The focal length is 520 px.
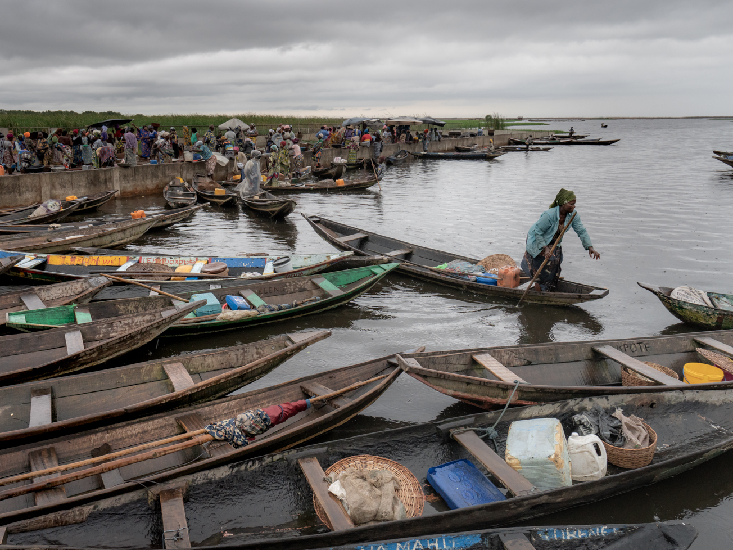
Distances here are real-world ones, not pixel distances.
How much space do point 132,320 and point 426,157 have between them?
40999 millimetres

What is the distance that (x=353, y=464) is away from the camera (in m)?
4.72

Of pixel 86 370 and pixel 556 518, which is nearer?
pixel 556 518

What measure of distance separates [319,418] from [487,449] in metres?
1.61

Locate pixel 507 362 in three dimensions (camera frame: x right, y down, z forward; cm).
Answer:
(174, 109, 685)

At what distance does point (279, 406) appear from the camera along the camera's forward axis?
17.1ft

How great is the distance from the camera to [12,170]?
1872cm

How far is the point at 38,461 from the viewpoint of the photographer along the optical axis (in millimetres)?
4365

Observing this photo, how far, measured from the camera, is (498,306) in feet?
35.9

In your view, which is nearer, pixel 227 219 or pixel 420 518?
pixel 420 518

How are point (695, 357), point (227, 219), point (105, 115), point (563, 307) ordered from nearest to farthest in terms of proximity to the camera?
point (695, 357) → point (563, 307) → point (227, 219) → point (105, 115)

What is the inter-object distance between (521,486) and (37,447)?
14.1ft

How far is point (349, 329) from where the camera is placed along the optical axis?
32.6ft

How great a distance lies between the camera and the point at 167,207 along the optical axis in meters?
20.3

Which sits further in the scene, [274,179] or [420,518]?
[274,179]

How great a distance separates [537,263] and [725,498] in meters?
5.33

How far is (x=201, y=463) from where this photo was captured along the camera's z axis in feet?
14.4

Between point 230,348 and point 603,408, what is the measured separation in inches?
168

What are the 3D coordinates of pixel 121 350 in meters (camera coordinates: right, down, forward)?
(-3.19, 0.98, 6.48)

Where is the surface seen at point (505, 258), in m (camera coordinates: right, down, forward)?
(2.97, -0.37, 11.79)

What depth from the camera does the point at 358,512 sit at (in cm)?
418

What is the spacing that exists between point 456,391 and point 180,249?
10994 millimetres

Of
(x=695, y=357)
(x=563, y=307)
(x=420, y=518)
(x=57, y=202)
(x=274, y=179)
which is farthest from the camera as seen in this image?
(x=274, y=179)
